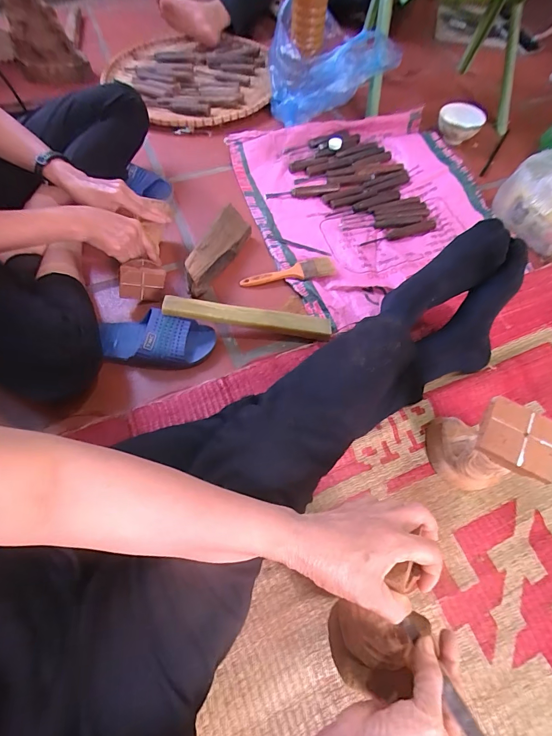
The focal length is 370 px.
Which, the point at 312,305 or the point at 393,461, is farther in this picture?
the point at 312,305

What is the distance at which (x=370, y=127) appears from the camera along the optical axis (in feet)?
2.885

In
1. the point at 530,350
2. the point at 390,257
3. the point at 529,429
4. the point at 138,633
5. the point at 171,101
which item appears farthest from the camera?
the point at 171,101

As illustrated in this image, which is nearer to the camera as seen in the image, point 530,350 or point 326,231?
point 530,350

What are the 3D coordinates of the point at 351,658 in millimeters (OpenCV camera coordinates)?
(78, 300, 383)

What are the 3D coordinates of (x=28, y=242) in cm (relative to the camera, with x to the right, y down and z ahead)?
(-36.7, -18.7, 55.1)

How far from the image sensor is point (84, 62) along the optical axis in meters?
0.872

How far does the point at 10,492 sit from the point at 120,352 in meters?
0.389

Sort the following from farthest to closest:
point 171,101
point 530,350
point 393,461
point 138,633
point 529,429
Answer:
1. point 171,101
2. point 530,350
3. point 393,461
4. point 529,429
5. point 138,633

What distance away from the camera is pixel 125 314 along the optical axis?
67.2cm

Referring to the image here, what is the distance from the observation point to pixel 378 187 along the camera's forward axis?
2.702ft

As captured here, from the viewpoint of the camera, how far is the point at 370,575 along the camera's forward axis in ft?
0.962

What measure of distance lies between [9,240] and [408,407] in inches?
25.14

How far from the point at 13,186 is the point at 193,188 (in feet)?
1.153

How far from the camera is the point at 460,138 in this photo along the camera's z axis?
87.3cm

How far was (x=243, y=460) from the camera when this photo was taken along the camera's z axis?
346mm

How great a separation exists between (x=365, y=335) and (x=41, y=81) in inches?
38.29

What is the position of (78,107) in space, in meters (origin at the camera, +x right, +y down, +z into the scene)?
(-0.395, -0.521, 0.742)

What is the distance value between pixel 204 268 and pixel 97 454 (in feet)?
1.450

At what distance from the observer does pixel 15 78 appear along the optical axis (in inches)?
35.33

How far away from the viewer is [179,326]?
2.008 ft

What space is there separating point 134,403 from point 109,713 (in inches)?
15.91

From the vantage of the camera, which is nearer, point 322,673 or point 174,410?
point 322,673
